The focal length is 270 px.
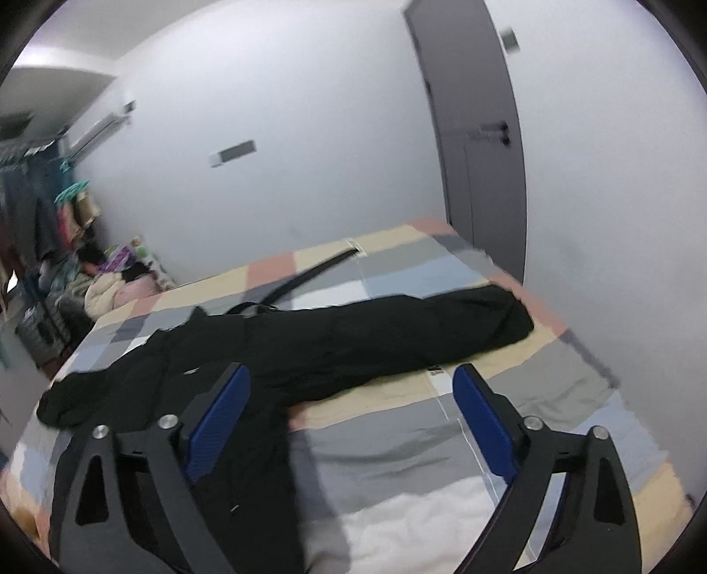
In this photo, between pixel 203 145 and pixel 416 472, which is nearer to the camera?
pixel 416 472

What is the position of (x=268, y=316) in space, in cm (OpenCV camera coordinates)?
(-18.2, 5.5, 58.5)

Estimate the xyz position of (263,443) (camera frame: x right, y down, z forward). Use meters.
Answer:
(-0.125, 0.218, 0.333)

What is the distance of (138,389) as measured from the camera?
1.464 ft

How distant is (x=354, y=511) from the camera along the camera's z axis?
248 millimetres

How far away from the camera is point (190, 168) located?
156.9 cm

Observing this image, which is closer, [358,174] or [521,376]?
[521,376]

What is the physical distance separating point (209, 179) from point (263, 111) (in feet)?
2.003

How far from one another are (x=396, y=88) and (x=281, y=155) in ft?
3.032

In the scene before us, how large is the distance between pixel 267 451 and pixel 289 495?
7.6 cm

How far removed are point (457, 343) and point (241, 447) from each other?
1.252 feet

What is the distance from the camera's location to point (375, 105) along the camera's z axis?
1.517 m

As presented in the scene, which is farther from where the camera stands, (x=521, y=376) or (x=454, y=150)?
(x=454, y=150)

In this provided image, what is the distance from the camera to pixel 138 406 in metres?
0.402

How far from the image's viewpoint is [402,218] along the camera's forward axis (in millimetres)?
1947

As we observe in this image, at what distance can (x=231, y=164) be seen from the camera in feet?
5.298

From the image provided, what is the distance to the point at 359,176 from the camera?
1.765 metres

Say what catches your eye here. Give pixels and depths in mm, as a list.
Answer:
- black strap [309, 275]: 812 mm
